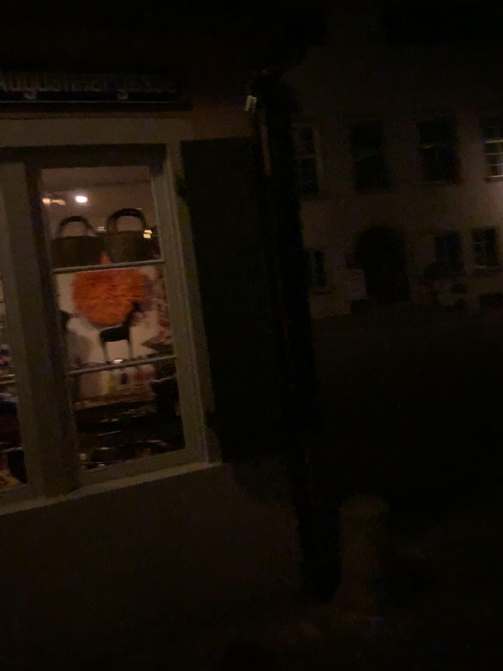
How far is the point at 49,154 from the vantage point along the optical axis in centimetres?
249

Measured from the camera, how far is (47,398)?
253 cm

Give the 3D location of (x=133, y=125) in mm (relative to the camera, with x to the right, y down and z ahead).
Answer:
(-538, -932, 2578)

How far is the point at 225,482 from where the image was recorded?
2.71m

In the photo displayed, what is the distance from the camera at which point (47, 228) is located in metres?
2.50

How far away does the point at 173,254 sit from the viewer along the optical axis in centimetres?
267

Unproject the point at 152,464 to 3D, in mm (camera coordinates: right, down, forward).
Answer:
(-481, 663, 2732)

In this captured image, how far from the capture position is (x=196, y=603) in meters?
2.69

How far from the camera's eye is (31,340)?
250 centimetres

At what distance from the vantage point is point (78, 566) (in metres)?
2.49

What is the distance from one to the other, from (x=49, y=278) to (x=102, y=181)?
165cm

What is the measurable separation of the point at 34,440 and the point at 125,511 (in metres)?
0.52

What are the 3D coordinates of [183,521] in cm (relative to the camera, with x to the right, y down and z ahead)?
(-32, 92, 265)

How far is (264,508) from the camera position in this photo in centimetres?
277
